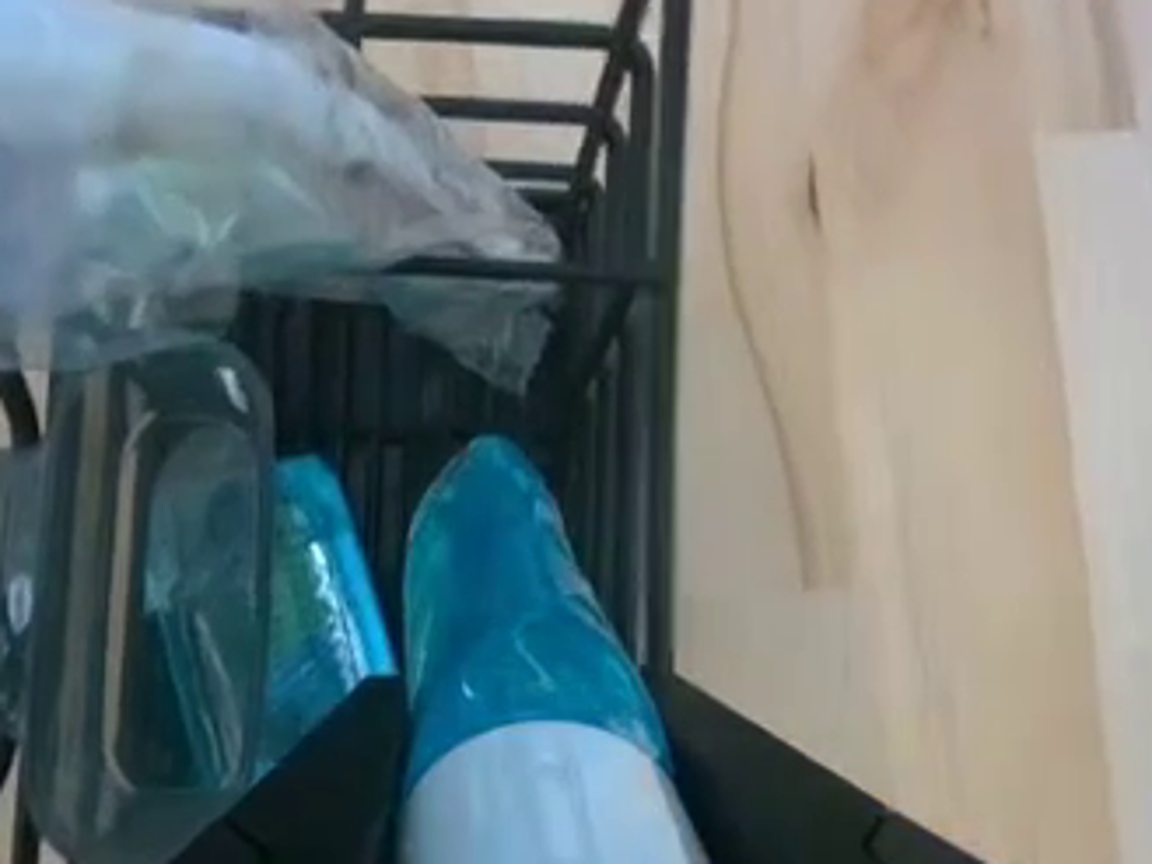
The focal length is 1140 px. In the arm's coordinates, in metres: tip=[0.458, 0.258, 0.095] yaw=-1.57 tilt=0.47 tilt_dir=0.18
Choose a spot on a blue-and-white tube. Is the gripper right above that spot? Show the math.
Blue-and-white tube: pixel (526, 785)
Spot straight below the gripper: (525, 705)
Offset right in the picture: about 0.000 m
Offset up in the picture: about -0.003 m
Picture right, in the arm's axes = (cos(yaw), sin(yaw)) = (cos(-1.57), sin(-1.57)) = (0.001, -1.000)
Picture up, in the arm's axes = (-sin(yaw), cos(yaw)) = (1.000, 0.001)
Move = offset right * picture right + offset up * picture up = 0.000 * (0.001, -1.000) + (-0.003) * (1.000, 0.001) = (-0.003, 0.000) m
Goal = tip + move = (0.458, 0.258) + (-0.003, 0.000) = (0.455, 0.258) m
Length of the move = sqrt((-0.003)^2 + 0.000^2) = 0.003 m
Lined up (within 0.02 m)? 0.003 < 0.02, so yes
